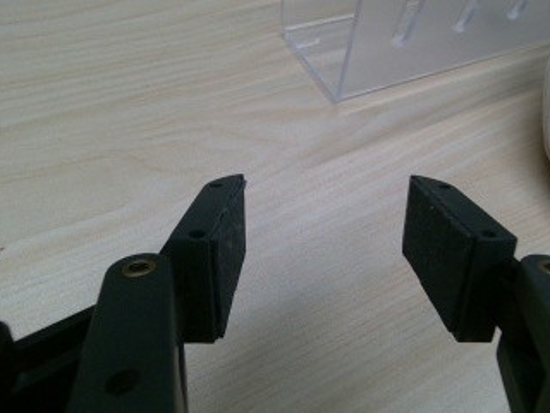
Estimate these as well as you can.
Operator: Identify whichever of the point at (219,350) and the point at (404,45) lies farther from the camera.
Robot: point at (404,45)
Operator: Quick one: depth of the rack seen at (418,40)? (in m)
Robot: 0.175
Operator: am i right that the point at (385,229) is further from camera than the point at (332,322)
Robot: Yep.
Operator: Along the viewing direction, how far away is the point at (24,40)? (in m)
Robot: 0.200
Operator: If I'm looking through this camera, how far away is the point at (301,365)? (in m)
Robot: 0.120
